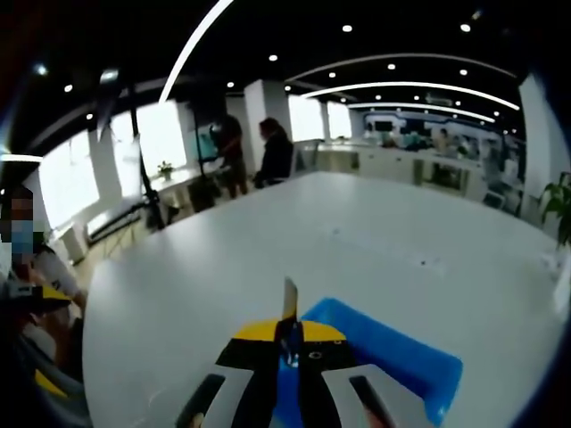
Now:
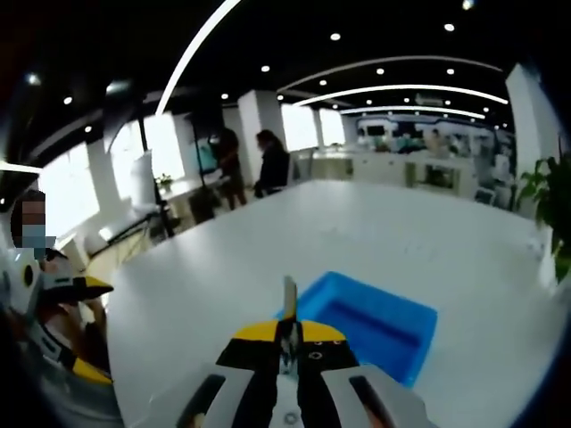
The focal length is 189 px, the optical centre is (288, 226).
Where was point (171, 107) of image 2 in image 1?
[175, 94]
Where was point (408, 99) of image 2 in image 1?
[418, 97]
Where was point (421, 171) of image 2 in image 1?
[428, 169]
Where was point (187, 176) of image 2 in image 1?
[188, 165]
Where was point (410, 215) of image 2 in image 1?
[423, 218]
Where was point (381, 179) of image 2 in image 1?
[387, 176]
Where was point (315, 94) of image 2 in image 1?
[323, 87]
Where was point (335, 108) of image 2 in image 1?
[343, 101]
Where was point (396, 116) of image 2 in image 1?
[405, 113]
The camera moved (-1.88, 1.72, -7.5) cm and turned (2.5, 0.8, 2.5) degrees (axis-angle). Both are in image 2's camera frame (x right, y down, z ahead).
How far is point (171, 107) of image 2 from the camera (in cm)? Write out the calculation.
In image 1: (175, 94)
Lens distortion: too large to triangulate
Estimated depth ≈ 287.4 cm
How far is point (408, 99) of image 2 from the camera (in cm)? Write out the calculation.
In image 1: (418, 97)
Lens distortion: too large to triangulate
Estimated depth ≈ 330.5 cm
